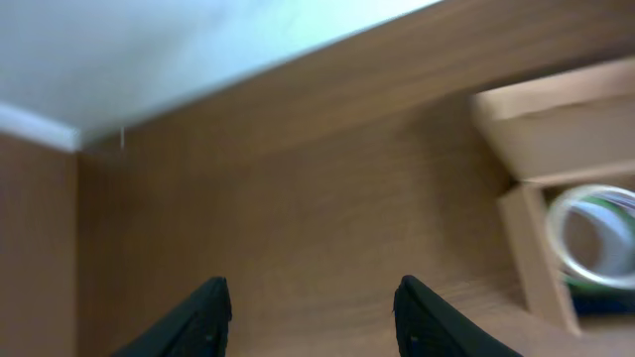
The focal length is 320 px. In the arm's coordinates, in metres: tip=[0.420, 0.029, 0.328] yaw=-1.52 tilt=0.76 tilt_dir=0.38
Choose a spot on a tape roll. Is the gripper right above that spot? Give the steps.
Tape roll: pixel (587, 199)
Where the gripper would land: (393, 272)
Error right in the image ≈ 0.195 m
Error up in the image ≈ 0.072 m
Image right, in the arm's axes = (cos(yaw), sin(yaw)) = (cos(-1.52), sin(-1.52)) = (0.051, -0.999)
Image up, in the arm's axes = (-sin(yaw), cos(yaw)) = (0.999, 0.051)
Move = error right × image right + error up × image up = 0.195 × (0.051, -0.999) + 0.072 × (0.999, 0.051) = (0.082, -0.191) m
Target = tip + move = (0.420, 0.029) + (0.082, -0.191) = (0.502, -0.162) m
Length of the move = √(0.082² + (-0.191)²) = 0.208 m
Lined up (within 0.02 m)? 0.208 ≥ 0.02, so no
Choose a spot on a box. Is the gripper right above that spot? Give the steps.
Box: pixel (557, 119)
Where the gripper would land: (393, 272)
Error right in the image ≈ 0.200 m
Error up in the image ≈ 0.178 m
Image right, in the arm's axes = (cos(yaw), sin(yaw)) = (cos(-1.52), sin(-1.52)) = (0.051, -0.999)
Image up, in the arm's axes = (-sin(yaw), cos(yaw)) = (0.999, 0.051)
Move = error right × image right + error up × image up = 0.200 × (0.051, -0.999) + 0.178 × (0.999, 0.051) = (0.188, -0.191) m
Target = tip + move = (0.420, 0.029) + (0.188, -0.191) = (0.608, -0.162) m
Length of the move = √(0.188² + (-0.191)²) = 0.268 m
Lined up (within 0.02 m)? 0.268 ≥ 0.02, so no
